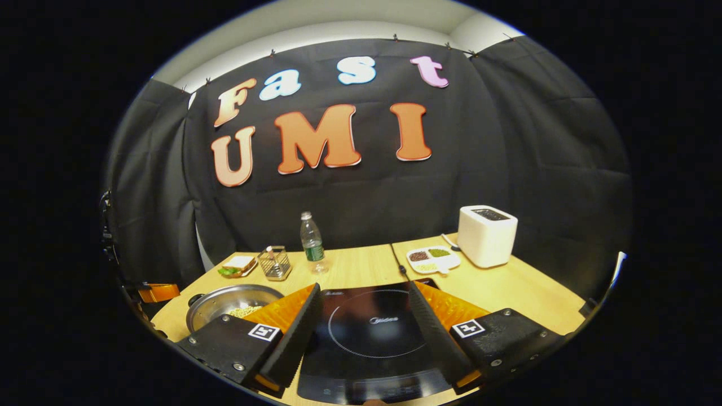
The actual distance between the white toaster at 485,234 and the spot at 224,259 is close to 107.9 cm.
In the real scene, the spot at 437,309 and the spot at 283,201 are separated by 73.7 cm, point to point.
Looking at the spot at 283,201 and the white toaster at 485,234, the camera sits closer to the white toaster at 485,234.
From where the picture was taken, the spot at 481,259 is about 38.8 cm away.
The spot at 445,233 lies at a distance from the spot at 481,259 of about 38.4 cm.
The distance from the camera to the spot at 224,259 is 67.8 cm.
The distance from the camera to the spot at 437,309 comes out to 9.2 cm.
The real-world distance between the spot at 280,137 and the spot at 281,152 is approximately 7.9 cm.
